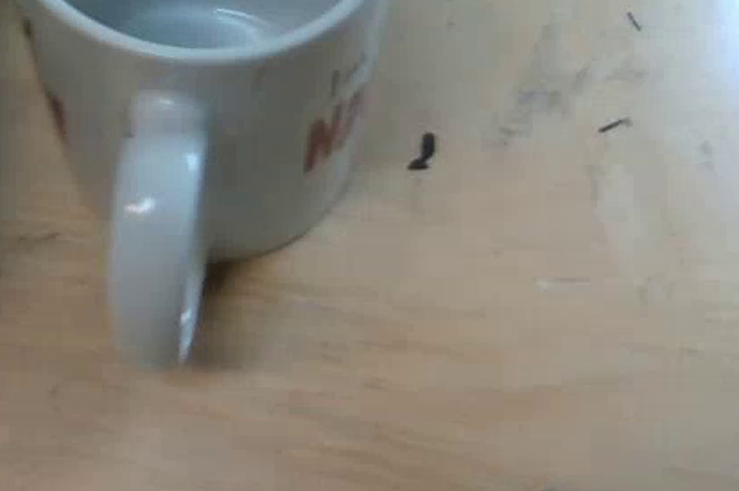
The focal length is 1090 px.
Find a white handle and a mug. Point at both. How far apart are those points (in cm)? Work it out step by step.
White handle: at (160, 249), depth ≈ 20.9 cm
Mug: at (180, 137), depth ≈ 21.4 cm
Offset across the image ≈ 2.3 cm
Depth offset = 21.4 − 20.9 = 0.5 cm
Total distance = √(offset across the image² + depth offset²) = √(2.3² + 0.5²) = 2.4 cm
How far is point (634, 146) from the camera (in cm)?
31.3
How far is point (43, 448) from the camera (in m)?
0.275
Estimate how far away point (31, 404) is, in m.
0.278
